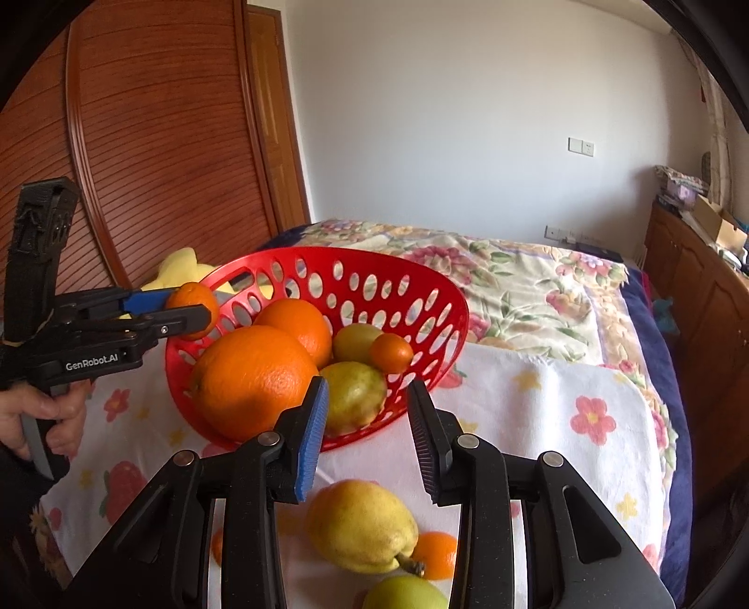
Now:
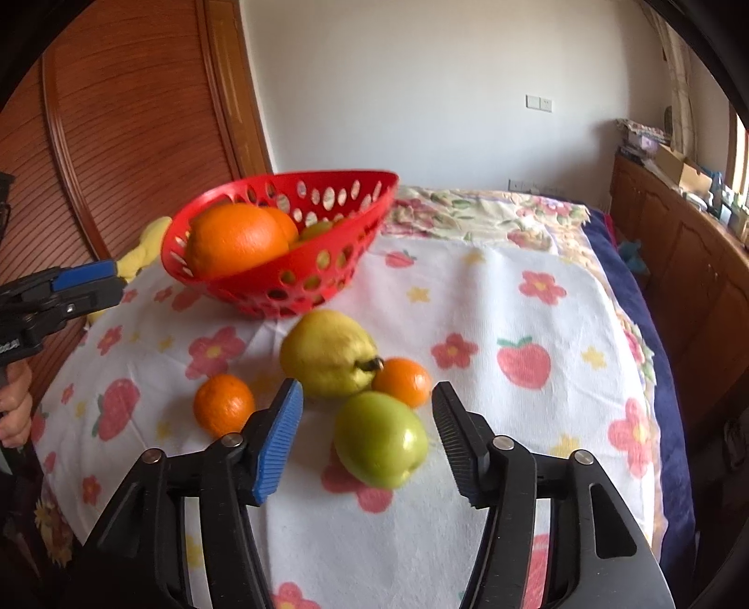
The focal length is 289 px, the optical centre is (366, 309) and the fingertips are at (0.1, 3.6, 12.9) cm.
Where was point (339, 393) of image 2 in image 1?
[371, 574]
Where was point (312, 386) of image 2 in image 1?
[344, 567]
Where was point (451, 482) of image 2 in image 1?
out of view
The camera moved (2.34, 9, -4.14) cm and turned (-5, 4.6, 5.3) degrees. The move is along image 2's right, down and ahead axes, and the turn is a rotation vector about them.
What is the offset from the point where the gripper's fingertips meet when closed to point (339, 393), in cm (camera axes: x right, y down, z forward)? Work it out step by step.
In image 1: (371, 574)
Lens distortion: too large to triangulate
Depth ≈ 16.9 cm
Right of the camera ≈ -1.7 cm
Down from the camera ≈ 5.1 cm
From the fingertips = (right, down, depth) − fingertips = (-1.7, 5.1, 16.9) − (0.1, 3.6, 12.9) = (-1.8, 1.5, 4.0) cm
Would closing now pinch that exact spot? no
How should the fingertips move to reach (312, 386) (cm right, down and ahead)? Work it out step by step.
In image 1: (344, 567)
Lens distortion: too large to triangulate
Depth ≈ 16.7 cm
Right of the camera ≈ -3.3 cm
Down from the camera ≈ 4.6 cm
From the fingertips = (right, down, depth) − fingertips = (-3.3, 4.6, 16.7) − (0.1, 3.6, 12.9) = (-3.4, 1.0, 3.8) cm
Would closing now pinch that exact spot? no
